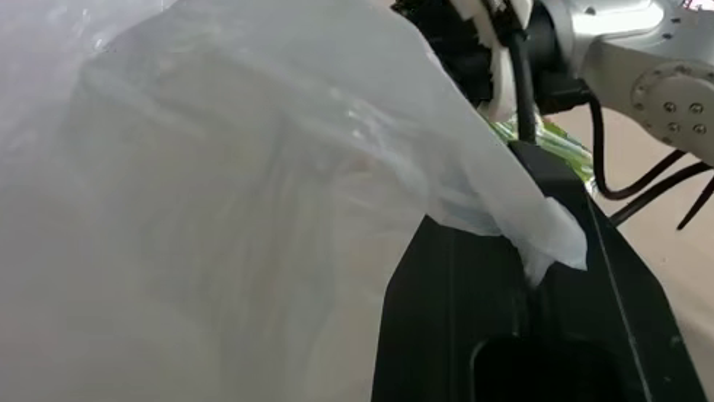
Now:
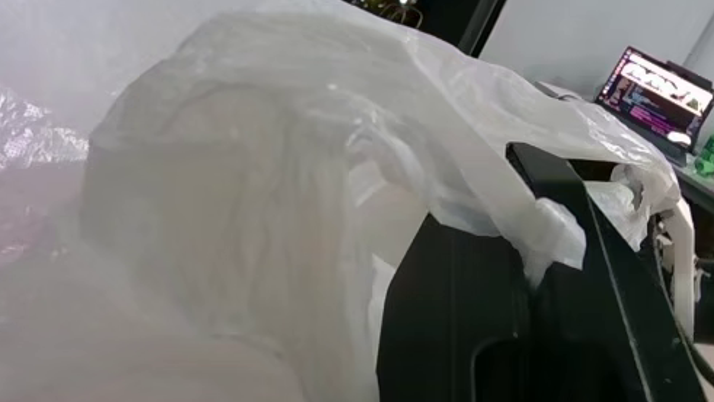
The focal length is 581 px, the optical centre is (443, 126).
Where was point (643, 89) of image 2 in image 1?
hidden
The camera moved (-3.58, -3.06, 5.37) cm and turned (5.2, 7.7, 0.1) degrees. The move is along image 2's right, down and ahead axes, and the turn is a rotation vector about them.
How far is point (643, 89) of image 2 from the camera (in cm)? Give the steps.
In image 1: hidden, so can't triangulate
Estimated depth ≈ 166.9 cm
